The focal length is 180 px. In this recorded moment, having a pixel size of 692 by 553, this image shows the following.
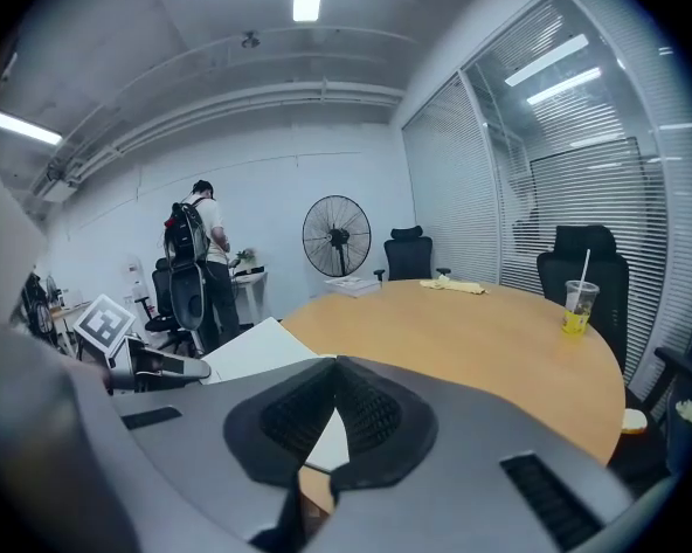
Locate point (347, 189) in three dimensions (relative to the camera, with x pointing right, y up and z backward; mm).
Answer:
(26, 1069, -2037)

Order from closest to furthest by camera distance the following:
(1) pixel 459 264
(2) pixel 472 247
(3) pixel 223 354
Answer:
(3) pixel 223 354
(2) pixel 472 247
(1) pixel 459 264

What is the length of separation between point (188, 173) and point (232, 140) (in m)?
0.708

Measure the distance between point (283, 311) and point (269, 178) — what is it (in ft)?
5.508

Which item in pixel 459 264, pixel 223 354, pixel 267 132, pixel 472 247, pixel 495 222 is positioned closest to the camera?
pixel 223 354

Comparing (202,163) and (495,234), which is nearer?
(495,234)

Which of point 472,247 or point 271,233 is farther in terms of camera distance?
point 271,233

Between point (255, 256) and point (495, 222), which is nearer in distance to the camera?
point (495, 222)

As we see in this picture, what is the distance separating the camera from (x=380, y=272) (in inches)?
61.31

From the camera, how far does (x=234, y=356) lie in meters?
0.235

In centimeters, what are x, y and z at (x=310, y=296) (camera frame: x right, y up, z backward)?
(-45.1, -25.4, -220.6)

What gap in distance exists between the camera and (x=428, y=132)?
4.589 feet

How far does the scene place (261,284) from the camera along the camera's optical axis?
6.757ft

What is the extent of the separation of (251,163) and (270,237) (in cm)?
98.1

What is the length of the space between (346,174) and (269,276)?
1.592 metres

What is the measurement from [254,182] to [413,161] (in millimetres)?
1922

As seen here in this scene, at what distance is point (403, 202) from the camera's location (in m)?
2.107

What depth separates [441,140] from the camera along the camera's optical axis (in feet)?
4.225

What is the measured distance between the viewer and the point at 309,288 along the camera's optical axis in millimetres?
2184

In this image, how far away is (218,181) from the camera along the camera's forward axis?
1.702 metres

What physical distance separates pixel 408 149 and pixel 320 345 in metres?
2.344

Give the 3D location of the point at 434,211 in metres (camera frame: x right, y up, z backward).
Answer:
(0.918, 0.670, -1.655)

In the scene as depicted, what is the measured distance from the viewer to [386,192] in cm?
209.2
